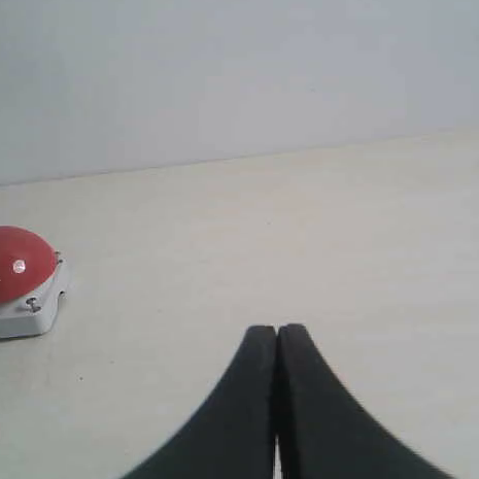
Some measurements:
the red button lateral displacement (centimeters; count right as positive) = -21.1
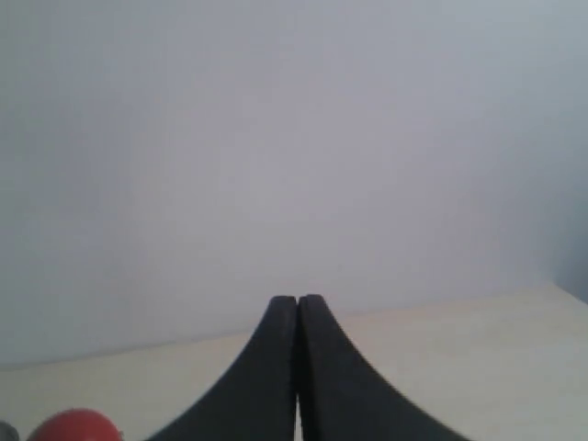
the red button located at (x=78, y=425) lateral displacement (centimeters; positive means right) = -20.0
